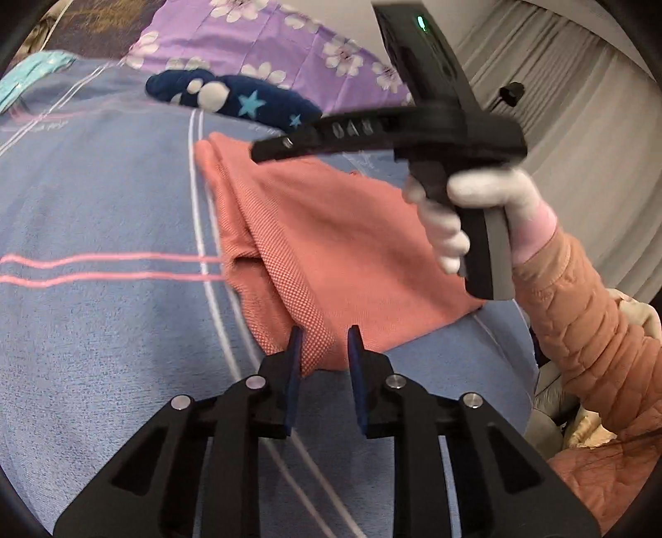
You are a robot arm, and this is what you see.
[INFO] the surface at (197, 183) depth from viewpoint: 18.8 centimeters.
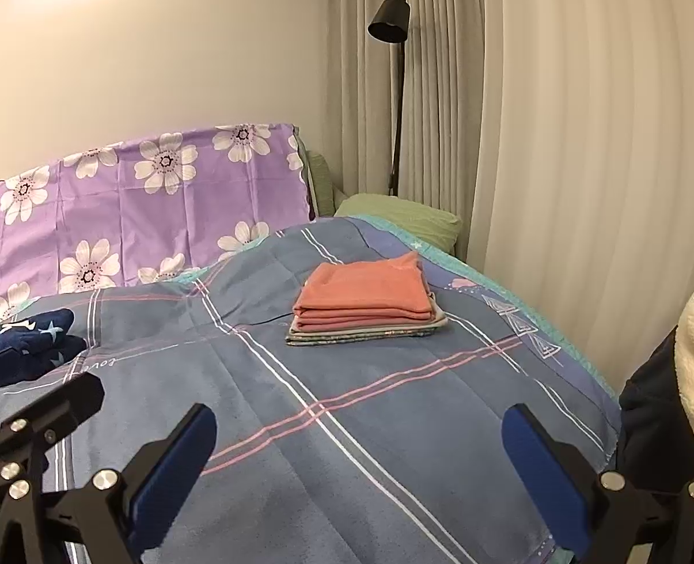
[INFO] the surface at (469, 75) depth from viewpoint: 103.6 centimeters.
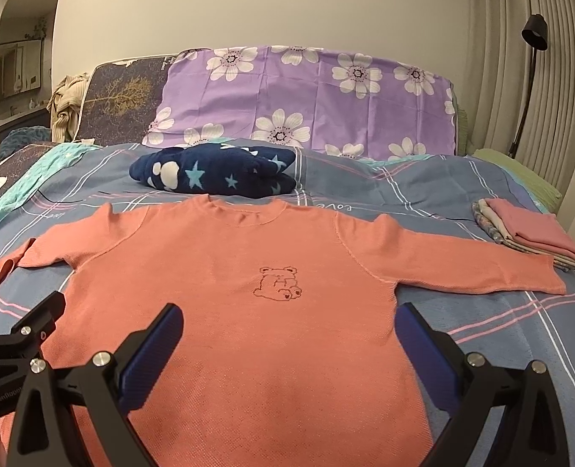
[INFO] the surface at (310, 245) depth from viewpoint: 35.2 centimeters.
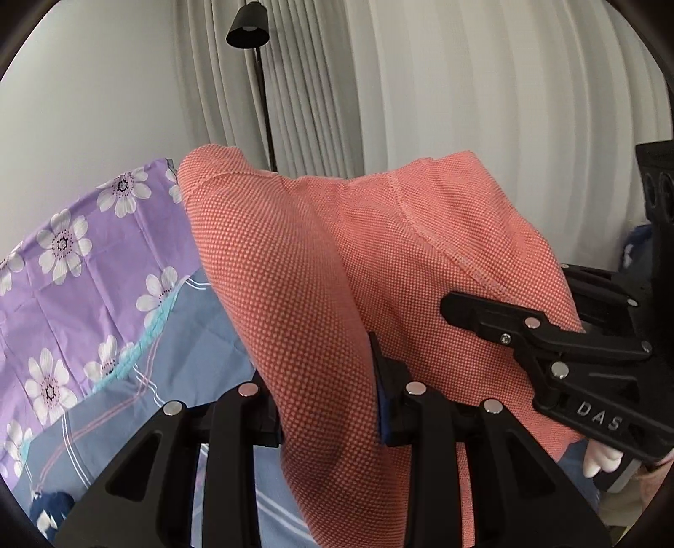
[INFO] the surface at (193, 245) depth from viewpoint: 89.6 centimeters.
